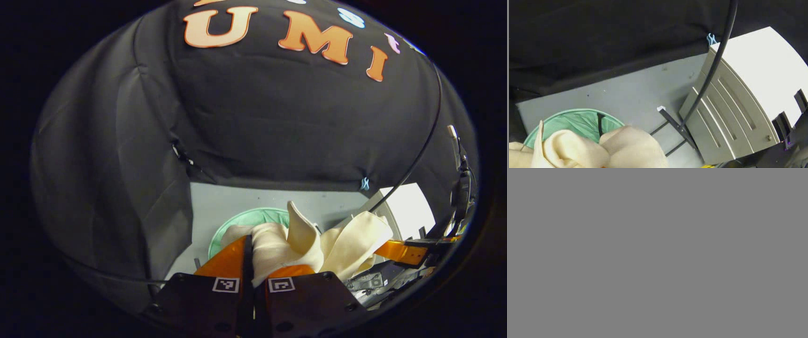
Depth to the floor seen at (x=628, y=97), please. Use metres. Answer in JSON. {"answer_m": 1.117}
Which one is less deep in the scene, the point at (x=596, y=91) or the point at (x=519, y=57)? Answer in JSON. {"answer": "point at (x=519, y=57)"}
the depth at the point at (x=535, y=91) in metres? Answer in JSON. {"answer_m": 0.813}
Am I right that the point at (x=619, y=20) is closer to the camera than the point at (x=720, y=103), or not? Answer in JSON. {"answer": false}
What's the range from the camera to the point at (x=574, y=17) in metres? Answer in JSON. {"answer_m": 0.625}
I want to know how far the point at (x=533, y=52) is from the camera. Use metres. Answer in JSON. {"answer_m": 0.614}
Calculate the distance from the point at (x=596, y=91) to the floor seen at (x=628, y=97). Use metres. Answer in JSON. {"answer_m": 0.233}
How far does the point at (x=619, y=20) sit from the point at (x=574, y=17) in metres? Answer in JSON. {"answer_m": 0.227}
